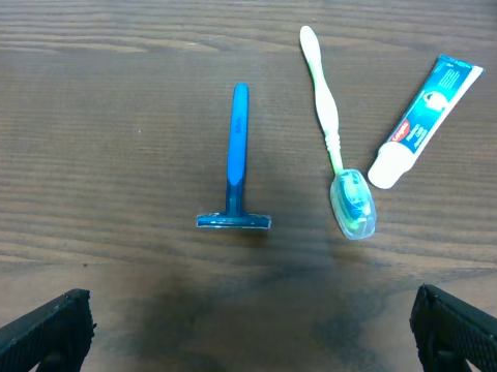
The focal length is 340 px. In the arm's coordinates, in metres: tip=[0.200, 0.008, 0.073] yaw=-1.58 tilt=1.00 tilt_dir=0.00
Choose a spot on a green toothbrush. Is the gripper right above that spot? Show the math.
Green toothbrush: at (353, 207)
Going straight down, the gripper lands at: (243, 341)
Error right in the picture ≈ 0.059 m
Error up in the picture ≈ 0.066 m
Picture right, in the arm's axes = (cos(yaw), sin(yaw)) = (cos(-1.58), sin(-1.58)) = (-0.009, -1.000)
Picture up, in the arm's axes = (-sin(yaw), cos(yaw)) = (1.000, -0.009)
Move = error right × picture right + error up × picture up = 0.059 × (-0.009, -1.000) + 0.066 × (1.000, -0.009) = (0.065, -0.060) m
New position = tip + move = (0.200, 0.008) + (0.065, -0.060) = (0.265, -0.052) m
Length of the move = √(0.065² + (-0.060)²) = 0.088 m
Lined up (within 0.02 m)? 0.088 ≥ 0.02, so no
